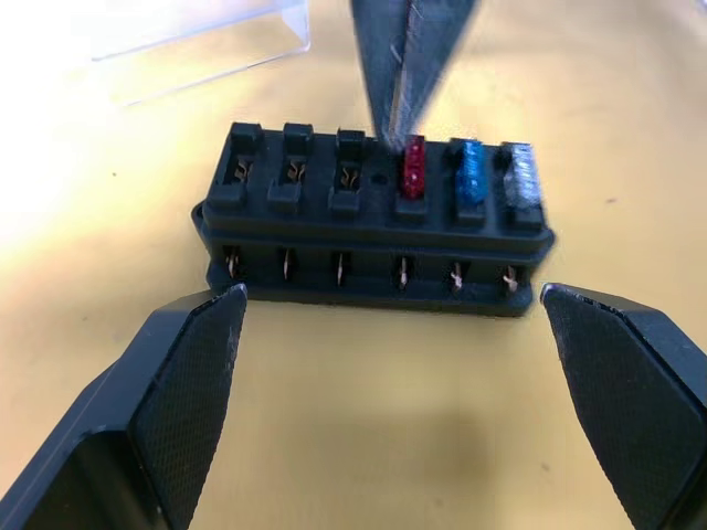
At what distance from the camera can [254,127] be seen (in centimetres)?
12.5

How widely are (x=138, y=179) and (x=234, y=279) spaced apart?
6.2 centimetres

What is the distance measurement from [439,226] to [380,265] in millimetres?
20

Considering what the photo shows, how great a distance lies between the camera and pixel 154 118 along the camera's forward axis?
174mm

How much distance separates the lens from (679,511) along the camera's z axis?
6.0 cm

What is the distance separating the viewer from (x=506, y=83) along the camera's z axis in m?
0.193

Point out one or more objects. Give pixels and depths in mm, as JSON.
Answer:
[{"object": "red translucent blade fuse", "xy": [411, 168], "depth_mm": 117}]

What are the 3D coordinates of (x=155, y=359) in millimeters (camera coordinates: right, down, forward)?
(-29, 15, 64)

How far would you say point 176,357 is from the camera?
6.6 cm

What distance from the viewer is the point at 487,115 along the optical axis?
18.0cm

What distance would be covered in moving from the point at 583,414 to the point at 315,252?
74 millimetres

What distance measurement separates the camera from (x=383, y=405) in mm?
116

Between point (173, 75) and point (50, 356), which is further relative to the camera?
point (173, 75)

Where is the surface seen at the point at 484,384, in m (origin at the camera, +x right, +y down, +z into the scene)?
(0.036, 0.034, 0.119)

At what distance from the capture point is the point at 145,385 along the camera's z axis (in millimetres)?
61

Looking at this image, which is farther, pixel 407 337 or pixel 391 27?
pixel 407 337

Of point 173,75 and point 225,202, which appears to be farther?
point 173,75

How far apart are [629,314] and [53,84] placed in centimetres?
22.4
